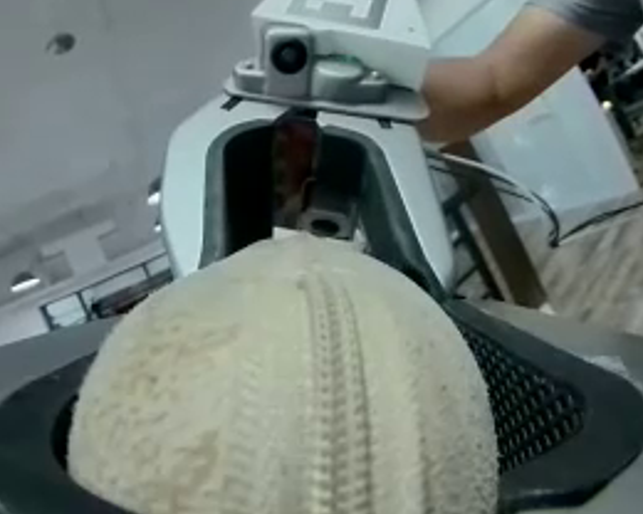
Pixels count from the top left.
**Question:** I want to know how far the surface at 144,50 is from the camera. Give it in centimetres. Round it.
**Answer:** approx. 355 centimetres

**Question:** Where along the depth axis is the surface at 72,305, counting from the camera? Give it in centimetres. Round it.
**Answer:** approx. 886 centimetres

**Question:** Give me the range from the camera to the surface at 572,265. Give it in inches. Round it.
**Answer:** approx. 114 inches

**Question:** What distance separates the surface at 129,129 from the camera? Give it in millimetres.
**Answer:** approx. 5050 millimetres

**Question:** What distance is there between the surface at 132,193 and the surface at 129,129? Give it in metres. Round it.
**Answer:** approx. 2.61 metres

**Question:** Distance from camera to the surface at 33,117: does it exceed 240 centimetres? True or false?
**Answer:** true

